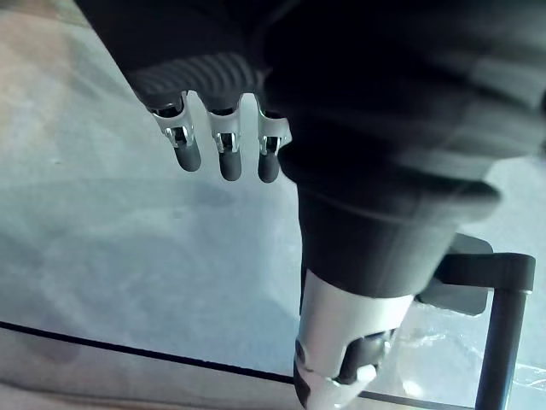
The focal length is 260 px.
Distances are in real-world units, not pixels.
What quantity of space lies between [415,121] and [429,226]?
0.89 inches

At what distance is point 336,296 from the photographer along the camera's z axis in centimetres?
7.1

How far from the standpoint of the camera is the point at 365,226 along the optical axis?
0.187ft

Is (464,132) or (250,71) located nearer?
(464,132)

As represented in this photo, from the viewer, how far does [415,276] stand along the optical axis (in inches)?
2.46

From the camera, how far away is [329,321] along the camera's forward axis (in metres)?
0.078

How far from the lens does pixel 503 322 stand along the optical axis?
0.141 meters

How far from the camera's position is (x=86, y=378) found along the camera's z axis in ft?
0.468

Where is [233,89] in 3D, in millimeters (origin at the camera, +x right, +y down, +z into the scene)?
(-14, -37, 77)

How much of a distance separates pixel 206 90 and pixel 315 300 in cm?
7.2

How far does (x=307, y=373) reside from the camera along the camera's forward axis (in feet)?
0.296

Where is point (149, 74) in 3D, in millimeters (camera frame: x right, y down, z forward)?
(-37, -40, 74)

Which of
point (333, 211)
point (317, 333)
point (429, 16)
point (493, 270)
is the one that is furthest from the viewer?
point (493, 270)

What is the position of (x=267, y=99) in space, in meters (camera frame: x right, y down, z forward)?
(-0.003, -0.027, 0.060)

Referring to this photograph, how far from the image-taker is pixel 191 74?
0.240 ft

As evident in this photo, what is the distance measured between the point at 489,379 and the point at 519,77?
166 mm

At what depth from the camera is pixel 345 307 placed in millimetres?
72

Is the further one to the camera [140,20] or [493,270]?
[493,270]

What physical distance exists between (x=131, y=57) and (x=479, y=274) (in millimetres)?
204

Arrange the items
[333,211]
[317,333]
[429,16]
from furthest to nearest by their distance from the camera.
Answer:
[317,333] → [333,211] → [429,16]

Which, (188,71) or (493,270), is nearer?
(188,71)

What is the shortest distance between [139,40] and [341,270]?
0.078 meters
